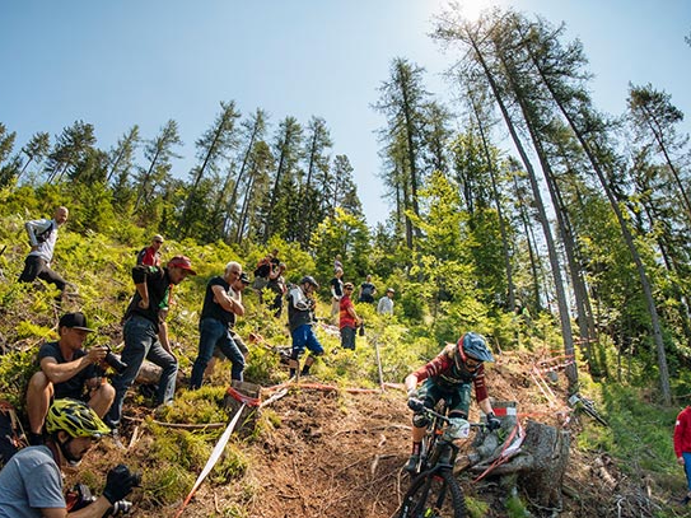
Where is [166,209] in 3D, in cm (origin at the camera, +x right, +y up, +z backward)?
(-1331, 355, -3068)

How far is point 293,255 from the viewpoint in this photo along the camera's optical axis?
70.5ft

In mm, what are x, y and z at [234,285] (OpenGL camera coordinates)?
(-1763, -435, -6560)

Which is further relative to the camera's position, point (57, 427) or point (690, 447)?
point (690, 447)

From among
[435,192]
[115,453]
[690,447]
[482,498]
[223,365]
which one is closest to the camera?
[115,453]

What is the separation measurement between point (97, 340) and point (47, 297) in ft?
3.28

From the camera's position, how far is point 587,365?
66.4 feet

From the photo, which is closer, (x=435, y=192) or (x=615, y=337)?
(x=435, y=192)

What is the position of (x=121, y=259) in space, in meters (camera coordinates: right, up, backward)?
(-5.51, -0.01, -9.98)

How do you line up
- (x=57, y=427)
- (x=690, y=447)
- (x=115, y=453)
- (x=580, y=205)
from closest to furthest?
(x=57, y=427)
(x=115, y=453)
(x=690, y=447)
(x=580, y=205)

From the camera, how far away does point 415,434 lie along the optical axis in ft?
17.6

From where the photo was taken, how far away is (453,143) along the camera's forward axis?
2659cm

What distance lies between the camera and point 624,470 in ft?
31.3

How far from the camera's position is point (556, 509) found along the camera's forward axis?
260 inches

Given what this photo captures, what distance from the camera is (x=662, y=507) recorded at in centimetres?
836

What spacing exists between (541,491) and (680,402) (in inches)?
629

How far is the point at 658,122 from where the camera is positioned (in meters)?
24.0

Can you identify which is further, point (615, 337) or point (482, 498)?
point (615, 337)

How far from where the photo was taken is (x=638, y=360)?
71.9 feet

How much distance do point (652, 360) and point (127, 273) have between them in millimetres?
22806

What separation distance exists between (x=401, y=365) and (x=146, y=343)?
715 cm

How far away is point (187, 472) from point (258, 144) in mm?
33442

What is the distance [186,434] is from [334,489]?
6.85ft
